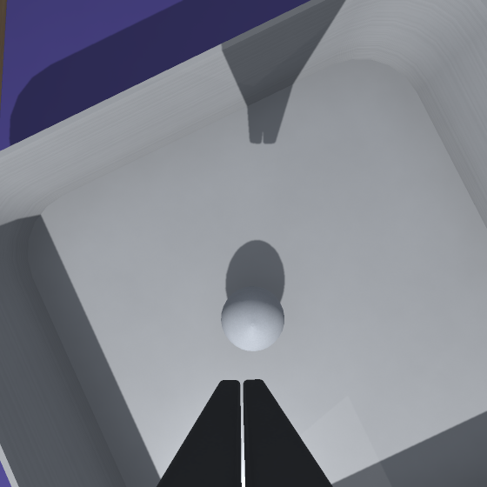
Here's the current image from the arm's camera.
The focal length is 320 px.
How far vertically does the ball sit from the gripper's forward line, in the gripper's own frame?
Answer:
1.1 cm up
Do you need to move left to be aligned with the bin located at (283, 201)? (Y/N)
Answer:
N
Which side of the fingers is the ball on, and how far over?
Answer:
0.7 cm right
